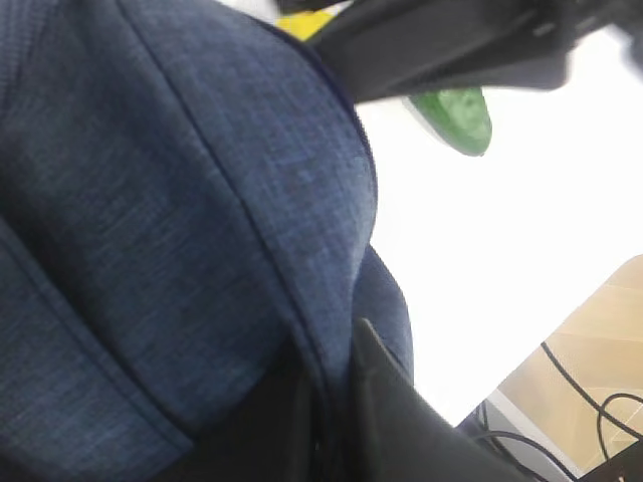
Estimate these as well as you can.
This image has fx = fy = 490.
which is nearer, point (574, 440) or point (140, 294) That would be point (140, 294).
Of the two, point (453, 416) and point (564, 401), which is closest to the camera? Should be point (453, 416).
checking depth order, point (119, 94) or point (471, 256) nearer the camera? That's point (119, 94).
